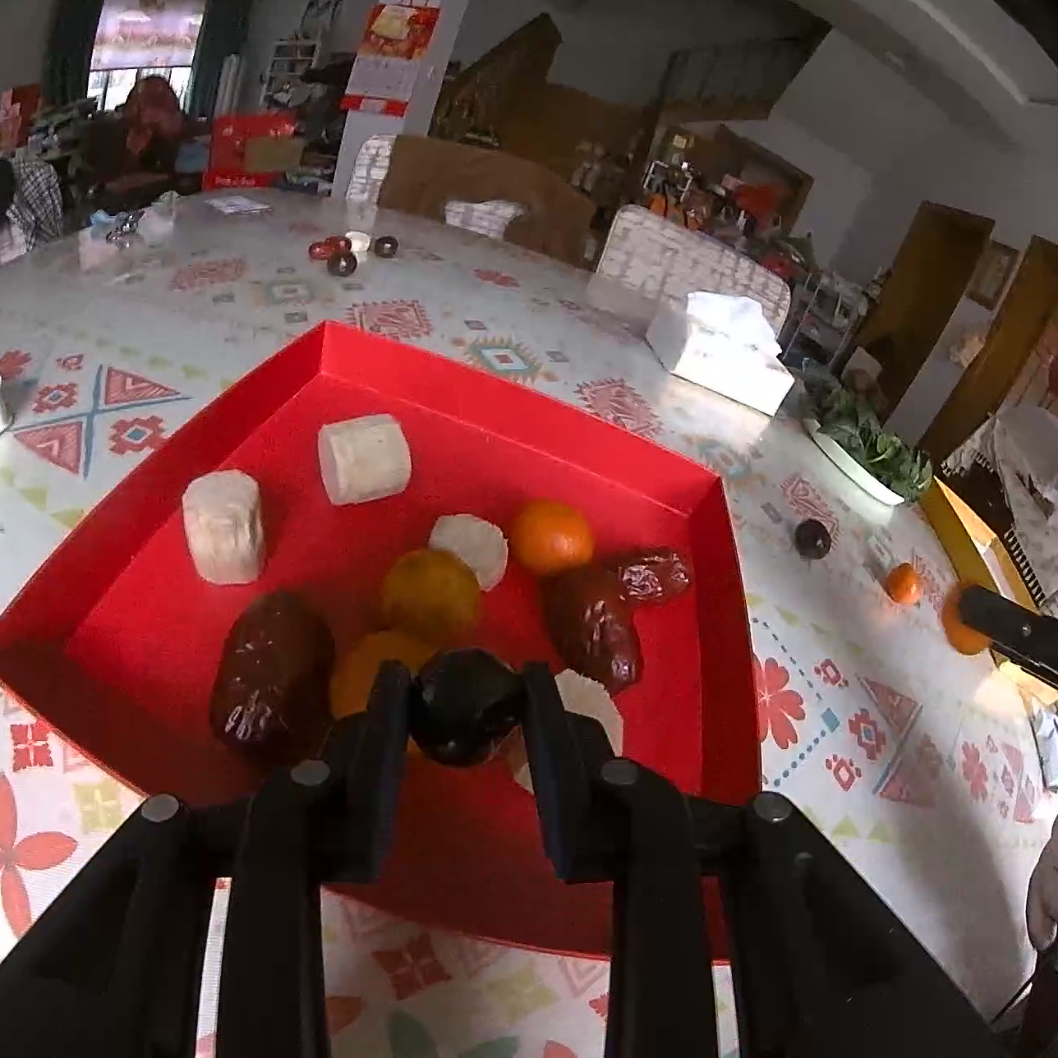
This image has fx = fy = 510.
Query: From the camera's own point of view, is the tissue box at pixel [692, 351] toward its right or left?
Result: right
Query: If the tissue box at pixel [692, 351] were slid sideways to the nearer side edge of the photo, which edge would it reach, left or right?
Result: right
